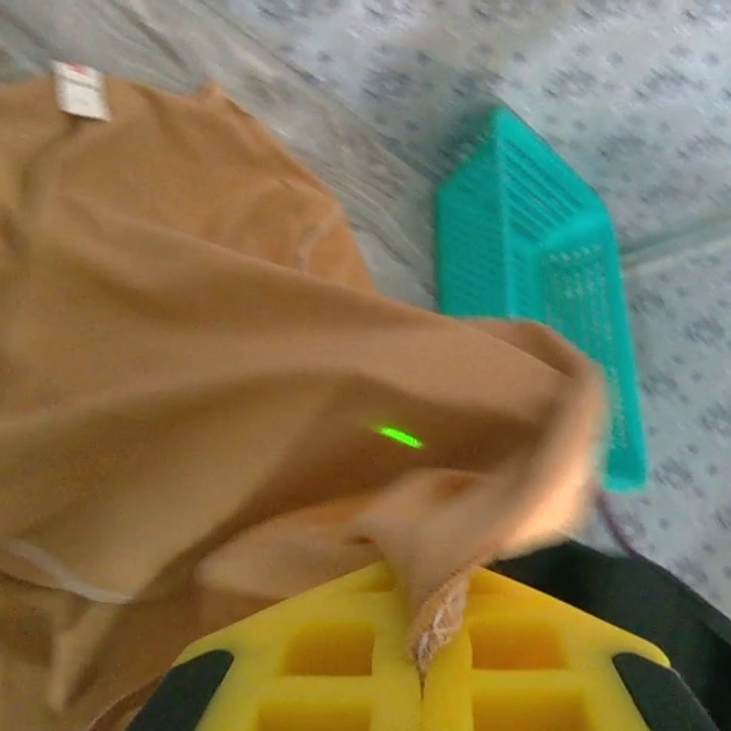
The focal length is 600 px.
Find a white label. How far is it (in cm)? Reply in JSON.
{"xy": [80, 89], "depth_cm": 34.1}
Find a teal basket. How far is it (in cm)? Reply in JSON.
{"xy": [525, 237], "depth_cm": 75.3}
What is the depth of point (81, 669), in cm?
23.7
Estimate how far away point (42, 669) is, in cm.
24.6
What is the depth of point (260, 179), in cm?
41.7
